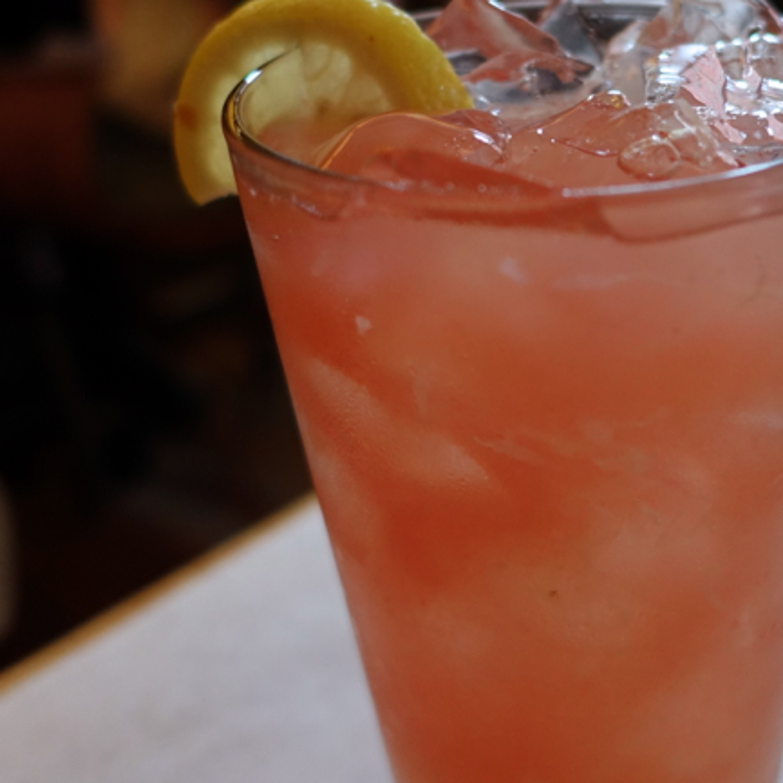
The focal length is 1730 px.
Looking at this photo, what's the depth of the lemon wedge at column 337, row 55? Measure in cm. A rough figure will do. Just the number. 25
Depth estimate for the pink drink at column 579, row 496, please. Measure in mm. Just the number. 223
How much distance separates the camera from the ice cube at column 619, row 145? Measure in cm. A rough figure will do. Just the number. 24
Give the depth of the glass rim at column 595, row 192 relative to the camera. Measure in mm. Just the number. 205
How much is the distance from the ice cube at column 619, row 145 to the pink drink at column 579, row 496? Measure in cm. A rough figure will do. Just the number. 5
